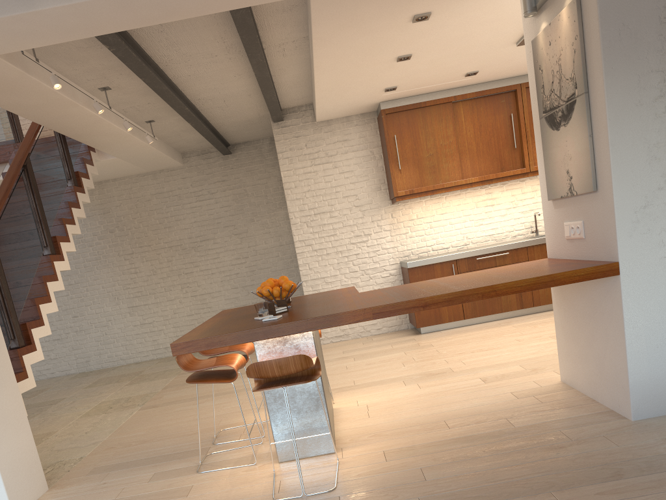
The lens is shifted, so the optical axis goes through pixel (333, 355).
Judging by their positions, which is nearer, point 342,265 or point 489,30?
point 489,30

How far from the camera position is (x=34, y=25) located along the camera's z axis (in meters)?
3.12

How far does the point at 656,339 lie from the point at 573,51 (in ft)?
5.41

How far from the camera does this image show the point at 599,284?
335 centimetres

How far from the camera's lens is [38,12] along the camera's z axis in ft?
9.77

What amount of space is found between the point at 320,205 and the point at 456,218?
1.78 m

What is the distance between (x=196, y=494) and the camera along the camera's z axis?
336 centimetres

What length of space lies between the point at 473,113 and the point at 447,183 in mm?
876

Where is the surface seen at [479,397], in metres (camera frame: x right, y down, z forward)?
(1.08, 0.31, 4.20)

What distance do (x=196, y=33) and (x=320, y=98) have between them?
6.37 feet

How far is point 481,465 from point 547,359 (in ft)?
7.24

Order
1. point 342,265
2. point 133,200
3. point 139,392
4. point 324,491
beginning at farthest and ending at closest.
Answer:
point 133,200 → point 342,265 → point 139,392 → point 324,491

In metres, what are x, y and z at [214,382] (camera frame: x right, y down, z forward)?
(-0.74, 0.17, 3.57)

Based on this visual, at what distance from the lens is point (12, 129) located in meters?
7.10

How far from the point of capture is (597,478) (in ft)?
8.78

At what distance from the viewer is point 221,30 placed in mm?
4402

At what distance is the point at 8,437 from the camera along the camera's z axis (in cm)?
357

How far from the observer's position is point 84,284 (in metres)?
9.00

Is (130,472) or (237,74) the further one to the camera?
(237,74)

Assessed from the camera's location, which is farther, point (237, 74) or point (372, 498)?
point (237, 74)

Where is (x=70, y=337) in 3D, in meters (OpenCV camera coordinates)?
(-4.24, -0.29, 9.16)

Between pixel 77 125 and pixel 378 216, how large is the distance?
362 centimetres

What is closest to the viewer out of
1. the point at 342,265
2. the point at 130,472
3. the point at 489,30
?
the point at 130,472
